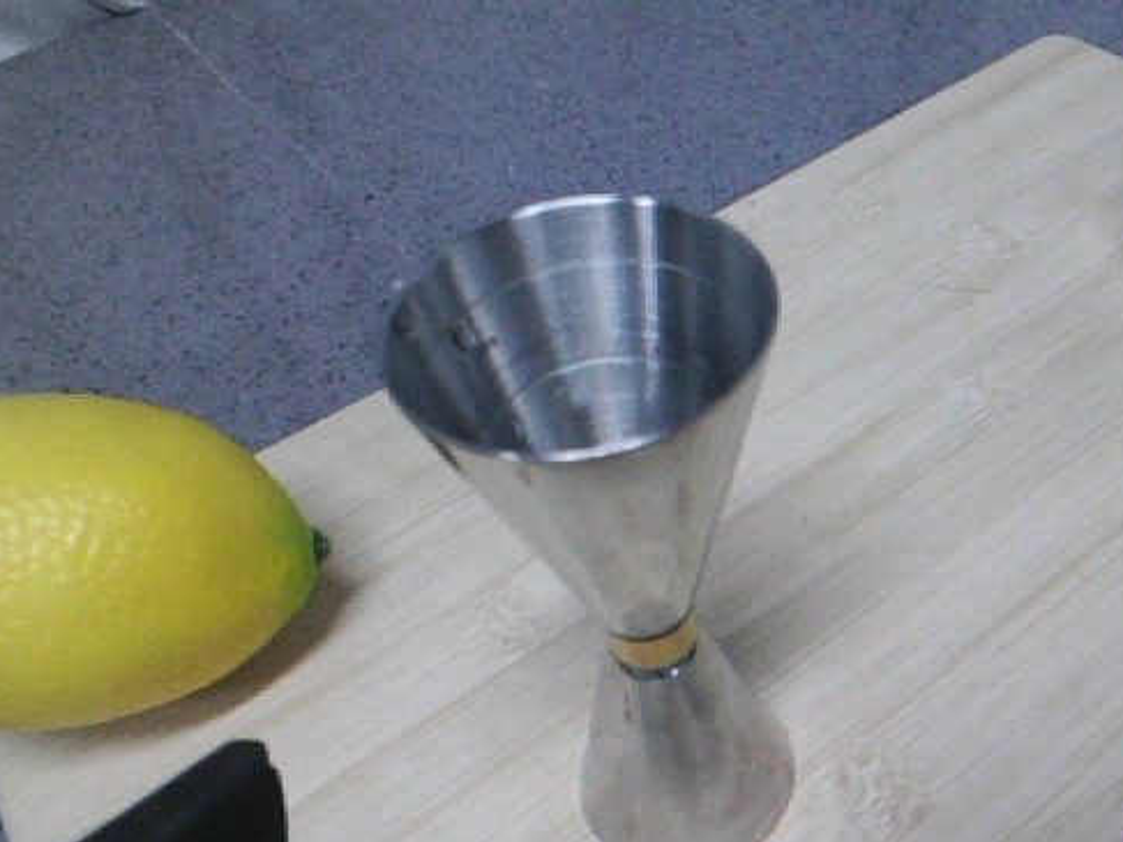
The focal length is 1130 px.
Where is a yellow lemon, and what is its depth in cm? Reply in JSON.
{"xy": [118, 557], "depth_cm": 20.2}
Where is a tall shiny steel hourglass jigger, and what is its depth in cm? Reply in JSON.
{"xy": [616, 517], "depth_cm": 13.3}
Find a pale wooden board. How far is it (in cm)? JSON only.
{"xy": [1015, 603], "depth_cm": 23.9}
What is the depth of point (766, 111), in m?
0.411
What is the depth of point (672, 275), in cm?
14.7
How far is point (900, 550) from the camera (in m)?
0.252
